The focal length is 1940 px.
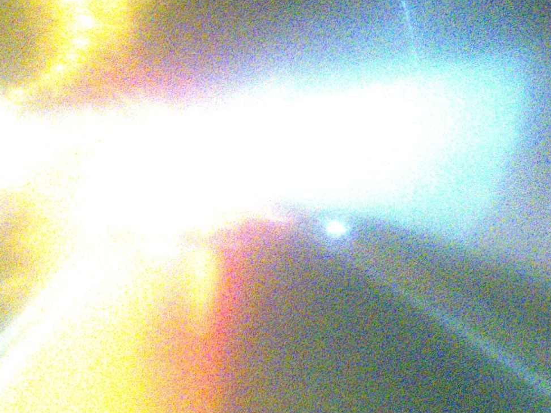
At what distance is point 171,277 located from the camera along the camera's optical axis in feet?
102

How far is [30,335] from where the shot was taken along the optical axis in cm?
1551

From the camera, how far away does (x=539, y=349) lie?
46.7 feet

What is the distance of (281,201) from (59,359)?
17407mm

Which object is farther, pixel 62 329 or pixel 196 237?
pixel 196 237

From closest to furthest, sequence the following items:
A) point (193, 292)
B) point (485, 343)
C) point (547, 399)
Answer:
point (547, 399) < point (485, 343) < point (193, 292)

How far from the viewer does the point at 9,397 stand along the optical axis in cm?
1166

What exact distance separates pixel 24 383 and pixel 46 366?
78 centimetres

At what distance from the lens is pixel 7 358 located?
13.8 metres

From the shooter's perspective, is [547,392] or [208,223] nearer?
[547,392]

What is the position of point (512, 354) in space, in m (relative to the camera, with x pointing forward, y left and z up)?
(14.35, -1.75, -1.09)

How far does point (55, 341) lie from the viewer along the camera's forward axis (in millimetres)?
15422

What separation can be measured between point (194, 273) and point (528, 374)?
18347 mm

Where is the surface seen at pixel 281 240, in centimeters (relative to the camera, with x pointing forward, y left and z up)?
(3131, -10, -55)

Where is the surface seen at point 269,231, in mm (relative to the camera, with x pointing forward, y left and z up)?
(31072, 100, -405)

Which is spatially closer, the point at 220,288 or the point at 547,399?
the point at 547,399

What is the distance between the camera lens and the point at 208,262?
31277mm

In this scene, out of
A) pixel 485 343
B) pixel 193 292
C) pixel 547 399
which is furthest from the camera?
pixel 193 292

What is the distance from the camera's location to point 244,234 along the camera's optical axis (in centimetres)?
3128

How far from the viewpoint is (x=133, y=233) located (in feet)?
102

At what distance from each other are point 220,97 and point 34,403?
19.5 m

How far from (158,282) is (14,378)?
18481 mm

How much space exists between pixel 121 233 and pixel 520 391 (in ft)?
62.9
